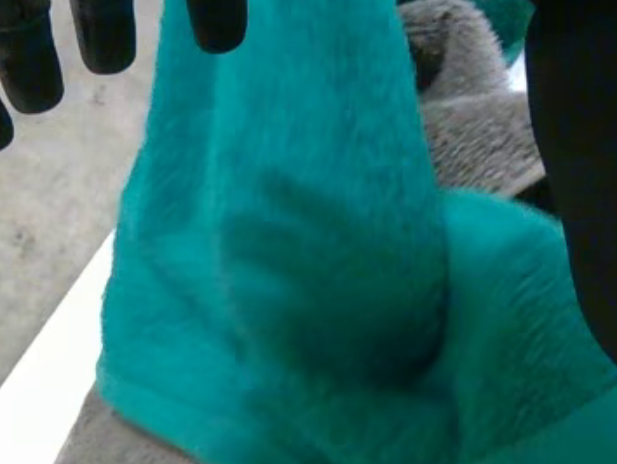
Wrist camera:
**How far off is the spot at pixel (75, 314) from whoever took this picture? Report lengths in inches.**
~26.5 in

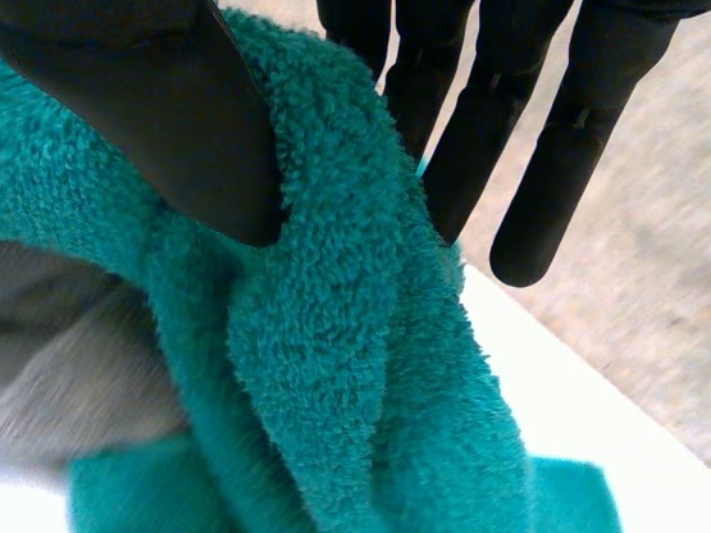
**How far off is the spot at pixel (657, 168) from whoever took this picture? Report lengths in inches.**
~20.9 in

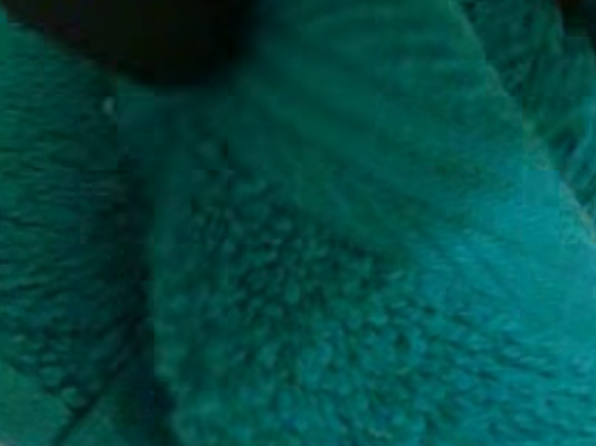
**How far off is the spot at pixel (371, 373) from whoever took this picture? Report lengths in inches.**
~3.7 in

